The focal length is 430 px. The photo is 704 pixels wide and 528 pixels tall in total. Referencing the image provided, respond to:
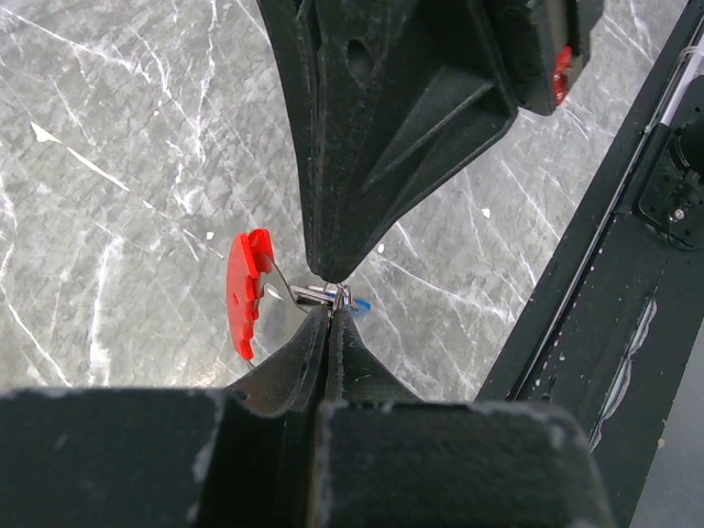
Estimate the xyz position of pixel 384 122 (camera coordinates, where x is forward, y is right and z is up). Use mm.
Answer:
(110, 9, 37)

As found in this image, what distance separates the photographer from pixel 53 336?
316mm

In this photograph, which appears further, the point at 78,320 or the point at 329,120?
the point at 78,320

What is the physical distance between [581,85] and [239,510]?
1.728ft

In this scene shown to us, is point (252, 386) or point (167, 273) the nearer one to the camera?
point (252, 386)

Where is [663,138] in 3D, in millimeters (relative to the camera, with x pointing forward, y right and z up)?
(445, 327, 135)

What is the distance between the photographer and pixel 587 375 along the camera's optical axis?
0.368m

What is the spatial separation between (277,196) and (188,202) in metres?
0.073

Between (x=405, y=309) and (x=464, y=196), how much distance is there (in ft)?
0.400

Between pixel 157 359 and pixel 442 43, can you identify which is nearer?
pixel 442 43

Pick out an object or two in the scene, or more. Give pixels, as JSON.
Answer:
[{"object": "blue key", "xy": [362, 307]}]

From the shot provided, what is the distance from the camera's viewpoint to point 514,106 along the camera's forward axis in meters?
0.125

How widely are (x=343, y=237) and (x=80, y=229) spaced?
0.296 m

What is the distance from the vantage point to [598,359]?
1.225 feet

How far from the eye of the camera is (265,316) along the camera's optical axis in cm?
34.3

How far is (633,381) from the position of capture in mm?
372

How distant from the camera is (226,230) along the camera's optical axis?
35.5 cm

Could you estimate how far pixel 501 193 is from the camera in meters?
0.403
